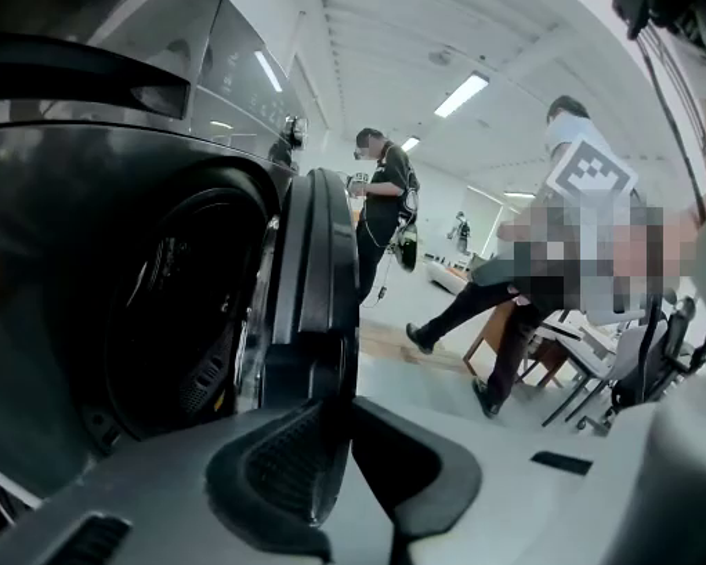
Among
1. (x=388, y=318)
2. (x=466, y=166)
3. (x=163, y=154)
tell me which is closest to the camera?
(x=163, y=154)

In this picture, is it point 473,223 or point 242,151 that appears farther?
point 473,223

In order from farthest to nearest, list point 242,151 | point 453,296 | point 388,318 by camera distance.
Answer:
point 453,296, point 388,318, point 242,151

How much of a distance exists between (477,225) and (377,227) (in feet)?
17.635

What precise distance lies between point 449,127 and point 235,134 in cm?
437.1

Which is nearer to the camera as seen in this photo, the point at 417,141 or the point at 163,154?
the point at 163,154

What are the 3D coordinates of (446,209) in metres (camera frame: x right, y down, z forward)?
(2.607, -2.040, 5.439)

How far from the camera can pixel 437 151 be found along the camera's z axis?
4372mm

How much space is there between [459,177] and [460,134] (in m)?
2.169

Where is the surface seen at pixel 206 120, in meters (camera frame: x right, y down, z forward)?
(-0.116, -0.136, 0.124)

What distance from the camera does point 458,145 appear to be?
12.117 ft

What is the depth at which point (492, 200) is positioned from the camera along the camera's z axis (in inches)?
208.70

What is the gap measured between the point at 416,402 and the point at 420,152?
5.768 m

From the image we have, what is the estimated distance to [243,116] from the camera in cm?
17.0

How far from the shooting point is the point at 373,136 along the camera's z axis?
1435 millimetres

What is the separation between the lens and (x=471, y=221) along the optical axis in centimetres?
552.1

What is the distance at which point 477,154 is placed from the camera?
145.34 inches

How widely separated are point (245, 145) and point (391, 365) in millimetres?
1003

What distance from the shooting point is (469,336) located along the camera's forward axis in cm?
217.8

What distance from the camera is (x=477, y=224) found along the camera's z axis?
218.05 inches

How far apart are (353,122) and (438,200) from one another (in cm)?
296.5

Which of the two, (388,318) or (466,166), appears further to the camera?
(466,166)

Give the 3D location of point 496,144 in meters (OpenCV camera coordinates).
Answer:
(2.564, -2.464, 2.975)
